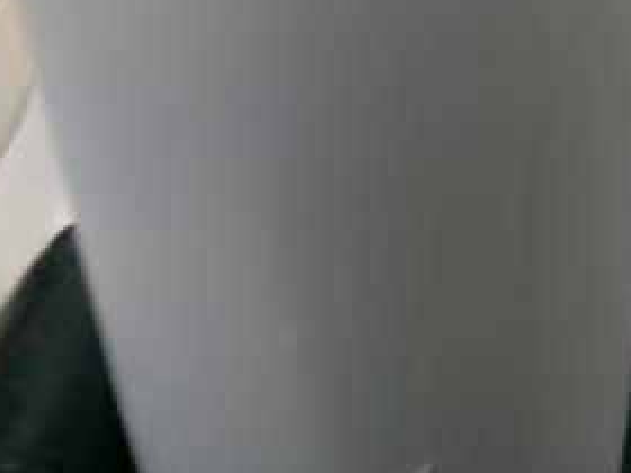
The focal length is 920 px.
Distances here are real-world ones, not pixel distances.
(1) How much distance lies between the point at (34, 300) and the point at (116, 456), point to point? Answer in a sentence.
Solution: In the real scene, the point at (34, 300) and the point at (116, 456) are separated by 0.013 metres, point to point.
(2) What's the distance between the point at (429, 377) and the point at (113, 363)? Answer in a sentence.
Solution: Measured in 3D, the distance from the point at (429, 377) to the point at (113, 363) is 0.022 metres.
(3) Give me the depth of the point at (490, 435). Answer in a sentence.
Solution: In camera coordinates, the point at (490, 435) has a depth of 0.059 metres.
